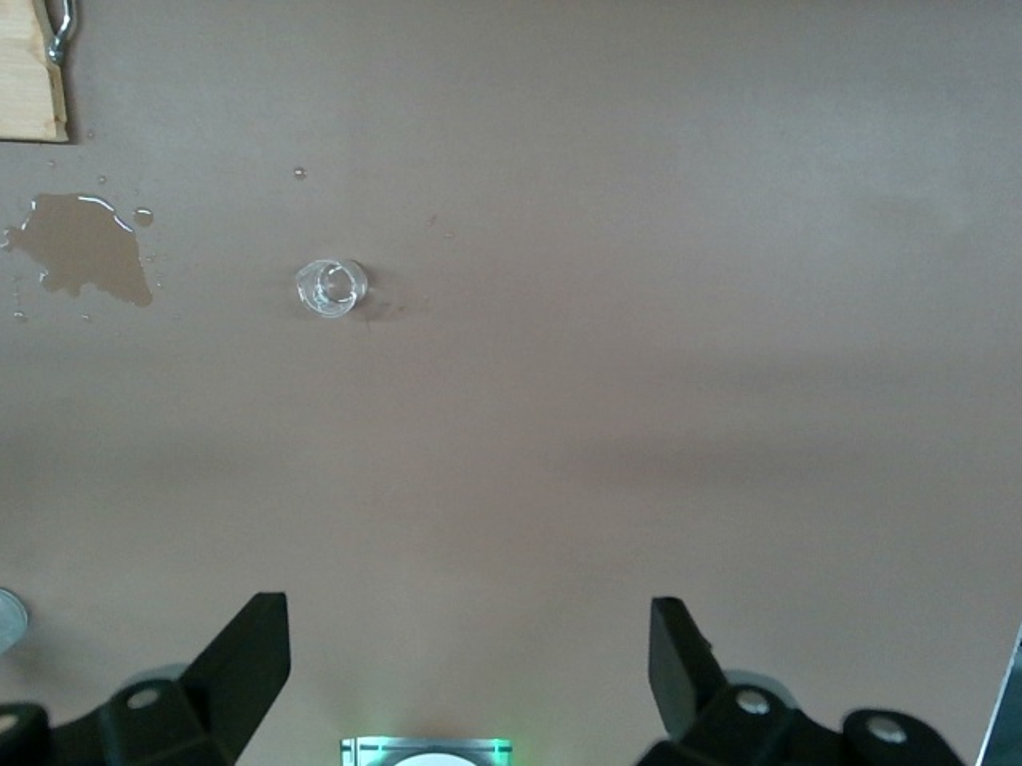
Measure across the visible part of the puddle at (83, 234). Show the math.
Actual size: about 9.0 cm
Opposite edges: (74, 294), (90, 196)
Size in pixels = sqrt((90 - 74)^2 + (294 - 196)^2) = 99 px
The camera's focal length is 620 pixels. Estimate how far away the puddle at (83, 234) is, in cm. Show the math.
Distance = focal length * actual size / size in pixels = 620 * 9.0 / 99 = 56.4 cm
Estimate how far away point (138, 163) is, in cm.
53.7
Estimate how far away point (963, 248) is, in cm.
58.5
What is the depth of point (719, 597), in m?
0.675
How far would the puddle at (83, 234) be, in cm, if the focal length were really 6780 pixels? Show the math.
Distance = focal length * actual size / size in pixels = 6780 * 9.0 / 99 = 616.4 cm
